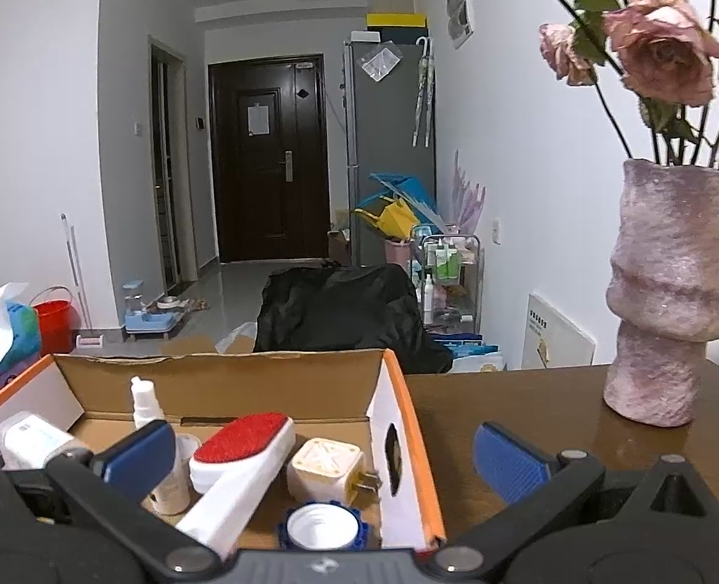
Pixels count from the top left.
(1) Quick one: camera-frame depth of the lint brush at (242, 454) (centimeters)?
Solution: 26 centimeters from the camera.
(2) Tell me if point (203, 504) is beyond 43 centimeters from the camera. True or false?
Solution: False.
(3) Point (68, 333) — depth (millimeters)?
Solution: 2370 millimeters or so.
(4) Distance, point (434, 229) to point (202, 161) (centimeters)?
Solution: 290 centimeters
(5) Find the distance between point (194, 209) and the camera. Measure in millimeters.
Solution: It's roughly 3952 millimeters from the lens.
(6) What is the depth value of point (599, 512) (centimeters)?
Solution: Maybe 8 centimeters.
